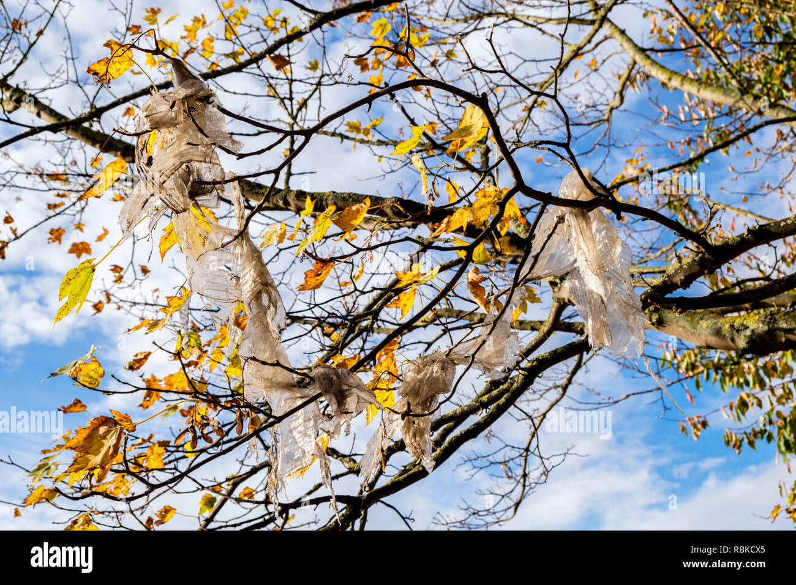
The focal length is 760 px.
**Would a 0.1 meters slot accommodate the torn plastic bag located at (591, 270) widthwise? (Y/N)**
N

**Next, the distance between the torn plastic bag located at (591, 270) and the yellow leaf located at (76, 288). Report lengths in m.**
0.93 meters

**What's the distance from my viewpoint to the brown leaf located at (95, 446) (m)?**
1.42 meters

